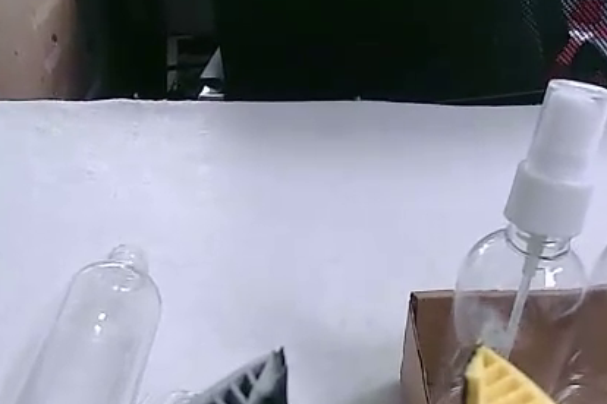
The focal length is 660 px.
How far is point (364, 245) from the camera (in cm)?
36.0
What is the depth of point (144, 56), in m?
1.752
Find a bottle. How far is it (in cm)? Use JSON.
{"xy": [519, 280], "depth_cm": 20.7}
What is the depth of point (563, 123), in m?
0.184
